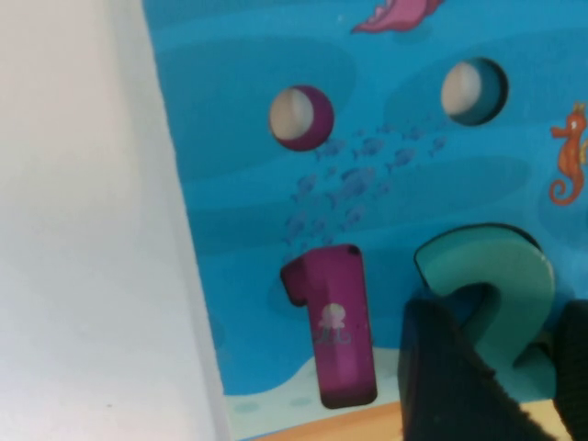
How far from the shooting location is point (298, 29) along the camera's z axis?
0.346ft

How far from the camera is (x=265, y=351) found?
123 mm

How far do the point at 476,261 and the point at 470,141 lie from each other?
2.4 centimetres

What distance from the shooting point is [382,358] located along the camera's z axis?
12.3cm

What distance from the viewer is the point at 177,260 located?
125mm

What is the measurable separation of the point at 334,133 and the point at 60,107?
0.057 meters

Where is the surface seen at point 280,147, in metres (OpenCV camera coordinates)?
(-0.003, -0.016, 0.111)

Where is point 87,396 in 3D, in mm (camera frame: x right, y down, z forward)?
(-49, 41, 134)

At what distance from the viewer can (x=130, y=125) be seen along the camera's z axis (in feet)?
0.383

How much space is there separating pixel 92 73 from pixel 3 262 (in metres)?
0.047

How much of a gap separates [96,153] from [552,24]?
3.70 inches

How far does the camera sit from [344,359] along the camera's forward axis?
124mm

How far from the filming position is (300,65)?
0.352ft

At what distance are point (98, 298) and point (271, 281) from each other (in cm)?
4.1

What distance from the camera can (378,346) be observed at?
0.402 ft

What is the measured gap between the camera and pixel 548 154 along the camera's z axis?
112 millimetres

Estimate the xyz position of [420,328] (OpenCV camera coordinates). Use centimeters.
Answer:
(2.2, 1.8, 10.0)
